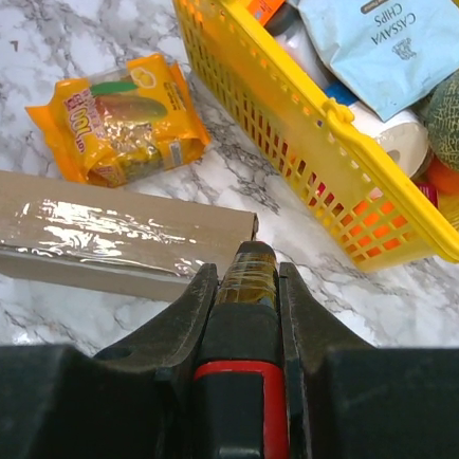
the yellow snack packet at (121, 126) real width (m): 0.175
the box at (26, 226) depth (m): 0.308
